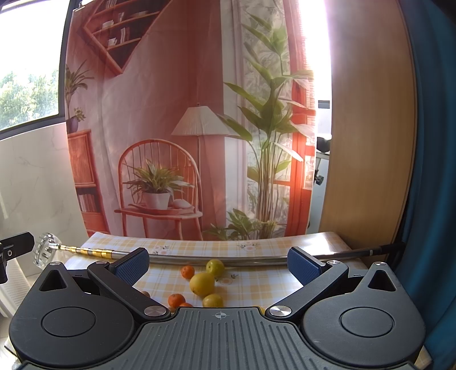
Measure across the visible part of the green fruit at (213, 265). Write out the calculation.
True size ≈ 4.5 cm
Endpoints: (207, 262), (223, 271)
Apparent size = √((223 − 207)² + (271 − 262)²) = 18 px
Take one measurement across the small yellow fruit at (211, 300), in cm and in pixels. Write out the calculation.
True size ≈ 4.2 cm
Endpoints: (202, 300), (223, 300)
Apparent size = 223 − 202 = 21 px
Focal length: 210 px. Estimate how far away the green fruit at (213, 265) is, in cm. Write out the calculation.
Distance from the camera = focal length × true size ÷ apparent size = 210 × 4.5 ÷ 18 = 52.5 cm
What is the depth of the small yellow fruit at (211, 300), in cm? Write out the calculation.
Distance from the camera = focal length × true size ÷ apparent size = 210 × 4.2 ÷ 21 = 42.0 cm
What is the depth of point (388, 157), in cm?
49.6
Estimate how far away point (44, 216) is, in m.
1.080
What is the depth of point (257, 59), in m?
0.709
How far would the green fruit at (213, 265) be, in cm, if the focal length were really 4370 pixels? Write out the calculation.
Distance from the camera = focal length × true size ÷ apparent size = 4370 × 4.5 ÷ 18 = 1092.5 cm
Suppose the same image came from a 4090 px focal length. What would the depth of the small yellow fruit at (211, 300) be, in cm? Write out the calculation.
Distance from the camera = focal length × true size ÷ apparent size = 4090 × 4.2 ÷ 21 = 818.0 cm
